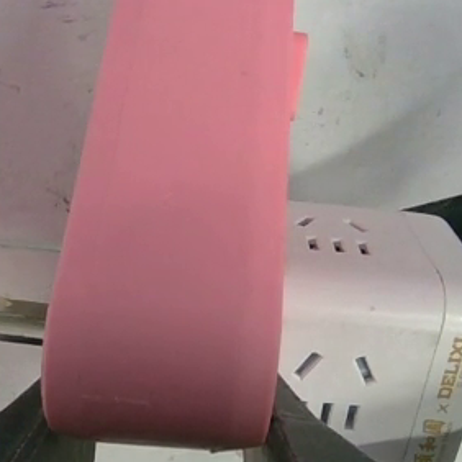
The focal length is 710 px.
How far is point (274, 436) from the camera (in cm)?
10.0
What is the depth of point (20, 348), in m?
0.224
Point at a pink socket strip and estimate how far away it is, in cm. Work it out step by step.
Location: (161, 338)
Opposite edges: (82, 155), (286, 171)
Span in the image = √((286 - 82)² + (171 - 155)²) = 205 px
True span ≈ 3.1 cm
Depth = focal length × true span / span in the image = 710 × 3.1 / 205 = 10.7 cm
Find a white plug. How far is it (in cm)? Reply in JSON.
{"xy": [394, 307], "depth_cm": 16.0}
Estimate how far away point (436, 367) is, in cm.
16.5
